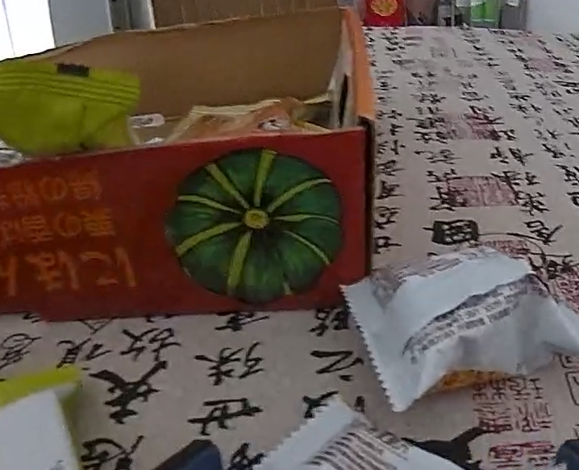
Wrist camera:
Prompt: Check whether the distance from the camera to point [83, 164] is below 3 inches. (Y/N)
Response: N.

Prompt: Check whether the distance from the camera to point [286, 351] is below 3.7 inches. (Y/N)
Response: N.

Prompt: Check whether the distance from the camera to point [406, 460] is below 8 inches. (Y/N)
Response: Y.

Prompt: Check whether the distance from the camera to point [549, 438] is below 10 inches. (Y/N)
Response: Y.

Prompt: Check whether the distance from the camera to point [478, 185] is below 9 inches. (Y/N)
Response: N.

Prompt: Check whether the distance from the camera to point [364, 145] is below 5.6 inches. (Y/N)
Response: N.

